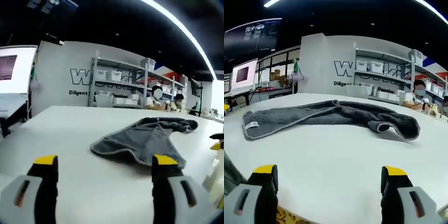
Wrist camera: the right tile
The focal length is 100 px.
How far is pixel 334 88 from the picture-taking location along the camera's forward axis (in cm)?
288.8

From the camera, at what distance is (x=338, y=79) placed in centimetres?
278.7

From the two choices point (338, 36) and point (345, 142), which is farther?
point (338, 36)

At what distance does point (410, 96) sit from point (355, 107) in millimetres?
1408

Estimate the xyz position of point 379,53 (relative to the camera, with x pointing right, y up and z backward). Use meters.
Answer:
(1.042, 1.404, -1.867)

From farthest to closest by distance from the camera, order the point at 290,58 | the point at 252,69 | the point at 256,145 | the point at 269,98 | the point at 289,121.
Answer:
the point at 290,58 → the point at 269,98 → the point at 252,69 → the point at 289,121 → the point at 256,145

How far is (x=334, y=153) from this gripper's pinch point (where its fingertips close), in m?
0.07

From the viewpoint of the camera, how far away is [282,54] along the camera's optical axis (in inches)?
132.37

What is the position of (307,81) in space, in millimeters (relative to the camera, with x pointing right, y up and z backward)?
(-851, 937, -2837)

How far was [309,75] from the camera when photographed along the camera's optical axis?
2.79 meters

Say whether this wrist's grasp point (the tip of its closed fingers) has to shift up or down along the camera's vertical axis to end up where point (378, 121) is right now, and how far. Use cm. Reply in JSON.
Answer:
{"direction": "up", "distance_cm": 3.8}

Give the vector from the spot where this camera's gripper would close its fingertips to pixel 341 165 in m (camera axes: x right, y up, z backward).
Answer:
(0.007, -0.031, -0.040)

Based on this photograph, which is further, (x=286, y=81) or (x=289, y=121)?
(x=286, y=81)

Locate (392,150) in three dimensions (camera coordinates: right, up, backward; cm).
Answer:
(14.8, -9.5, -20.9)

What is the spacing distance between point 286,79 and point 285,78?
22 mm

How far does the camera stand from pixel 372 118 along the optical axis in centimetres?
32.1

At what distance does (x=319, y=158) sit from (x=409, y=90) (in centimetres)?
321.5

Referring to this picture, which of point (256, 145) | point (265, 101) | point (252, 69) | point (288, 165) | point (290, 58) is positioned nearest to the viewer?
point (288, 165)

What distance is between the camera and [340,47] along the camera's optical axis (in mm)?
2512

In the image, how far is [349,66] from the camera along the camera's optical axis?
8.646 feet

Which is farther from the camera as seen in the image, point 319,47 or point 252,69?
point 319,47

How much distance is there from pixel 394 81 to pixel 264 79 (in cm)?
556.3

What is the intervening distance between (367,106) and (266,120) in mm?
363

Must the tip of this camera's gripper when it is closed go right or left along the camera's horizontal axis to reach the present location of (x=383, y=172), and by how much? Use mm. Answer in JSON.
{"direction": "right", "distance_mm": 51}

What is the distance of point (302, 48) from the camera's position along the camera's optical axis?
8.292ft

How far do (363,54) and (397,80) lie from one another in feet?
4.09

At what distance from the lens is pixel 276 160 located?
14.9 centimetres
